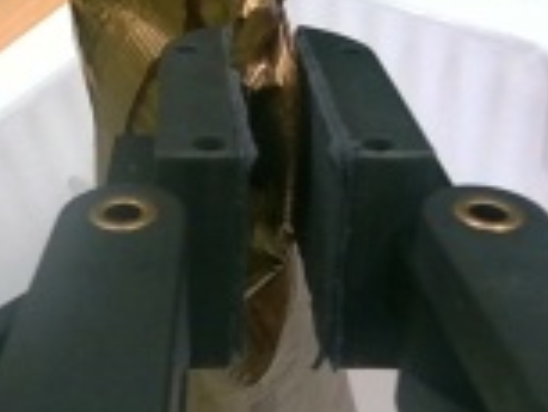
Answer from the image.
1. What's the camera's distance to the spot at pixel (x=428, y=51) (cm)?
Looks like 24.2 cm.
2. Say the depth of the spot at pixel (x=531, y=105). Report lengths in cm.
Somewhere near 23.1 cm.
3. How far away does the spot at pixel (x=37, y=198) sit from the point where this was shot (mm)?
Estimated at 241 mm.
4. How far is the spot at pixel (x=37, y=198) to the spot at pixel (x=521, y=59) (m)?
It comes to 0.151 m.
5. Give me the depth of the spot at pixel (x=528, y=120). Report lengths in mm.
Somewhere near 235 mm.
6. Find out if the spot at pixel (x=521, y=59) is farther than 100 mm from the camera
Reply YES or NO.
YES
